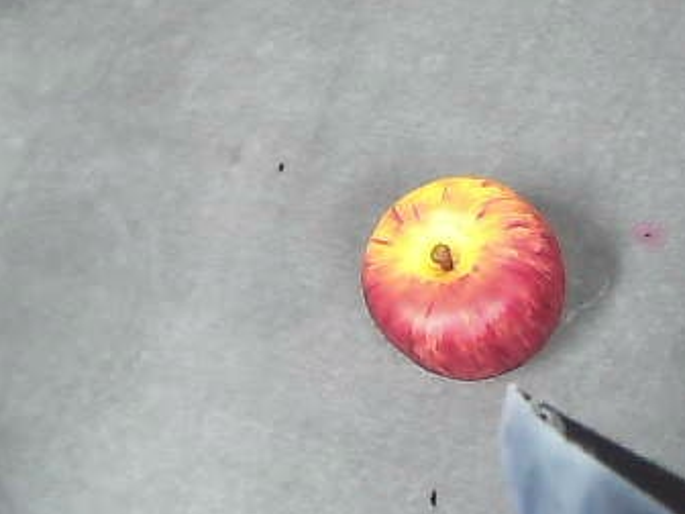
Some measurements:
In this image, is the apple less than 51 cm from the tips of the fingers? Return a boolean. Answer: True
